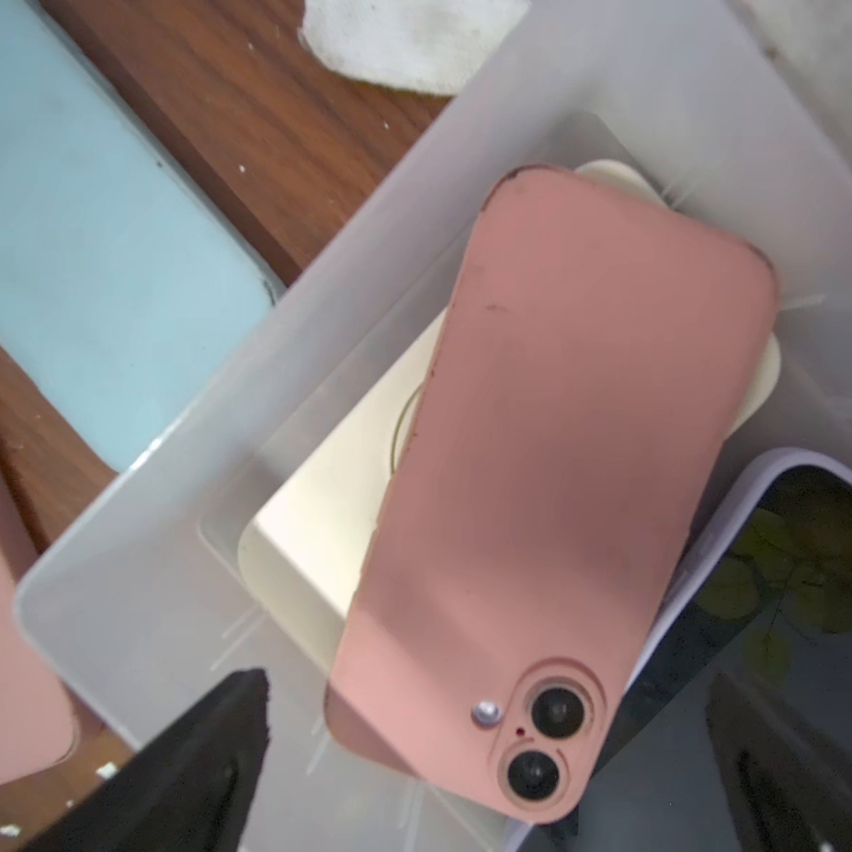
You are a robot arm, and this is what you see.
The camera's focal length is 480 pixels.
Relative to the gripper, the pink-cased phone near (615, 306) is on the right.
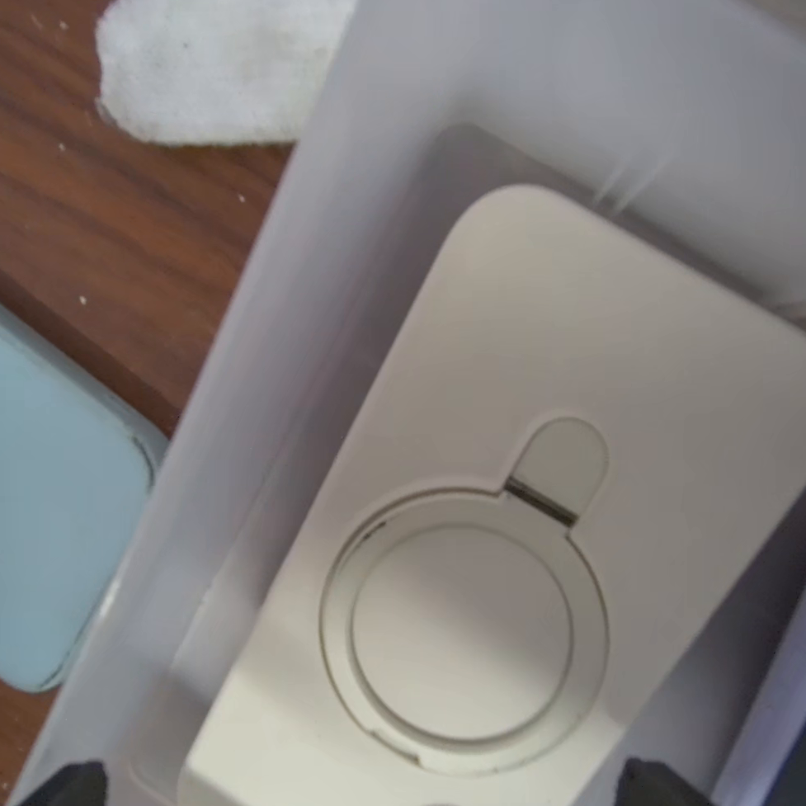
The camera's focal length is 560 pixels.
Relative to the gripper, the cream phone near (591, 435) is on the right.
